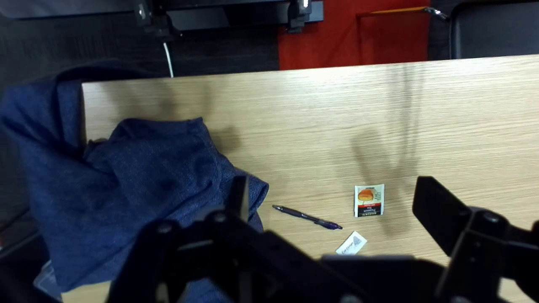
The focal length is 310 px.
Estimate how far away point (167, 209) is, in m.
0.45
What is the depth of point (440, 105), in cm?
55.7
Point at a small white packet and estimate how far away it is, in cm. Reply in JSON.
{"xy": [351, 243], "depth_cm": 61.1}
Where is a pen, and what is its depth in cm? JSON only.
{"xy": [307, 217], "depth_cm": 58.5}
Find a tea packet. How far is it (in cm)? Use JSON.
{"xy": [369, 200], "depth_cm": 59.2}
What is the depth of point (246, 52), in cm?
132.1
